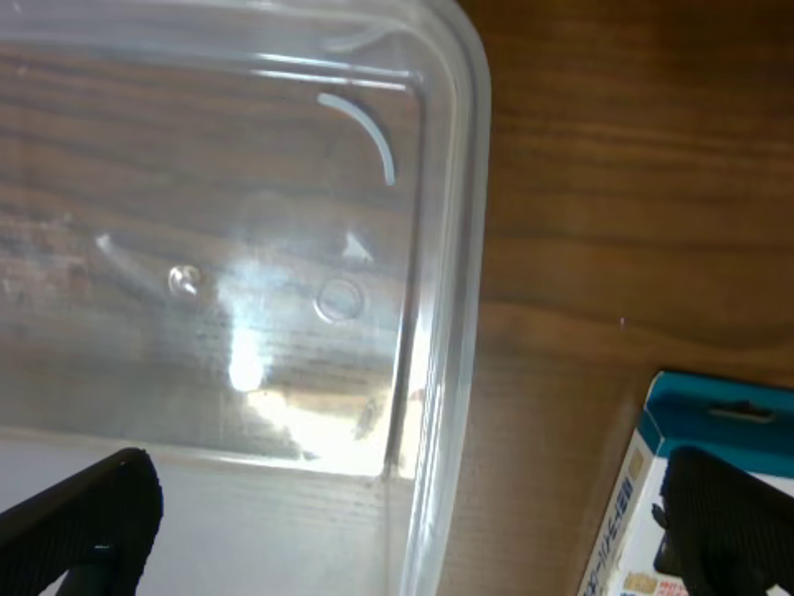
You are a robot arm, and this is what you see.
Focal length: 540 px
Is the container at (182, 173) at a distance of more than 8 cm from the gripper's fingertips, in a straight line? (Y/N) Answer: Y
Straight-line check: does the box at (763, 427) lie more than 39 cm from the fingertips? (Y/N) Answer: N
